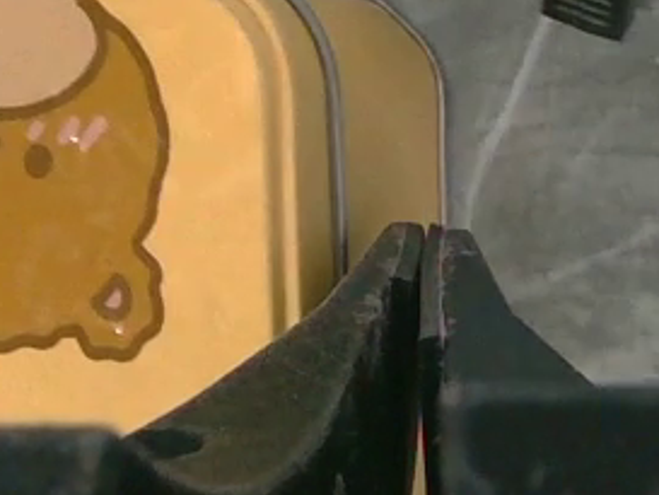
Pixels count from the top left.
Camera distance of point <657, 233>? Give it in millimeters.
About 166 mm from the camera.

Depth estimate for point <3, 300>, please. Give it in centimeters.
Roughly 14.9 cm from the viewpoint.

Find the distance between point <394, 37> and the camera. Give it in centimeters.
Point <394, 37> sits about 17.1 cm away.

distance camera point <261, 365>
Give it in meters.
0.098 m or so.

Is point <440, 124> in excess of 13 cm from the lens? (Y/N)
Y

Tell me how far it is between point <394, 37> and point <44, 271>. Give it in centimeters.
~6.6 cm

